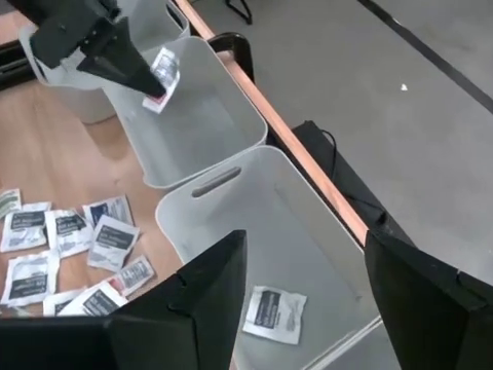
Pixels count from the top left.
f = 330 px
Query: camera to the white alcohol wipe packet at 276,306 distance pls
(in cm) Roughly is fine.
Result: approximately 34 cm
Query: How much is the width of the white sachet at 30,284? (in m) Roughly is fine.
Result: approximately 0.05 m
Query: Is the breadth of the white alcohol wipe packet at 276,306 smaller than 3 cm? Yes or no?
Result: no
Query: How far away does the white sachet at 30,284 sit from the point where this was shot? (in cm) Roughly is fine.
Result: approximately 35 cm
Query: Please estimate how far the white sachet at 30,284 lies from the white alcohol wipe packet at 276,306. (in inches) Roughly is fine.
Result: approximately 10 in
